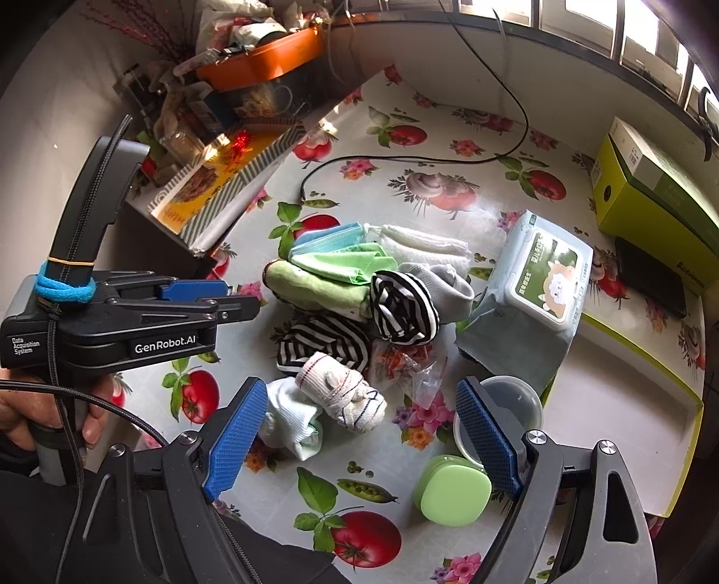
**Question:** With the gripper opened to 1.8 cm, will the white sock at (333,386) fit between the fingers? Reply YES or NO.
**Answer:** NO

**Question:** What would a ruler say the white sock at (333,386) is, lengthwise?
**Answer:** Probably 7.9 cm.

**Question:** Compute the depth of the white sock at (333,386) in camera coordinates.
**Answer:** It's 21.6 cm away.

